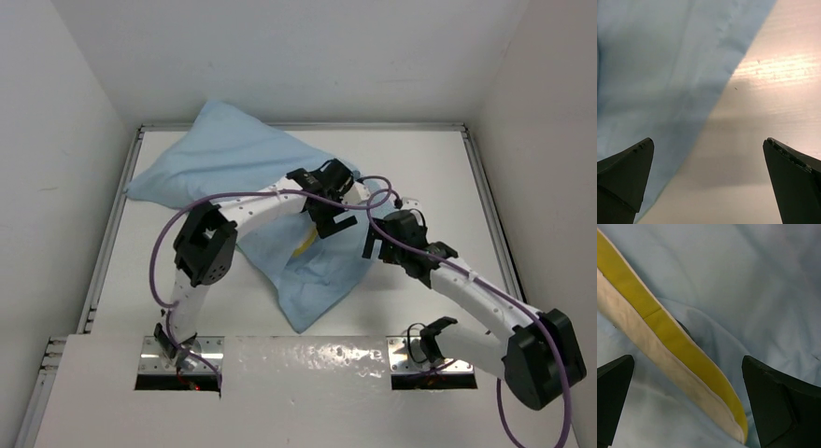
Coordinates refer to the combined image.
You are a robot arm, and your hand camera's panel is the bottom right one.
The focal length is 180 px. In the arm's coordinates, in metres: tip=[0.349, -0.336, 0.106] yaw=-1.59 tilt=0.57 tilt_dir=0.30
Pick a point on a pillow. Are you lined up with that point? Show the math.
Pillow: at (637, 331)
Going straight down, the gripper lands at: (688, 355)
Gap right in the image: about -0.040 m
Gap up in the image: about 0.022 m
Image right, in the arm's axes = (cos(yaw), sin(yaw)) = (cos(-1.59), sin(-1.59)) = (-0.019, -1.000)
Image up, in the arm's axes = (-sin(yaw), cos(yaw)) = (1.000, -0.019)
Move = gap right * image right + gap up * image up = -0.040 * (-0.019, -1.000) + 0.022 * (1.000, -0.019) = (0.023, 0.040) m
Target = tip + move = (0.349, -0.336) + (0.023, 0.040) = (0.372, -0.296) m
Distance to move = sqrt(0.023^2 + 0.040^2) = 0.046 m
Lined up (within 0.02 m)? 0.046 >= 0.02, so no
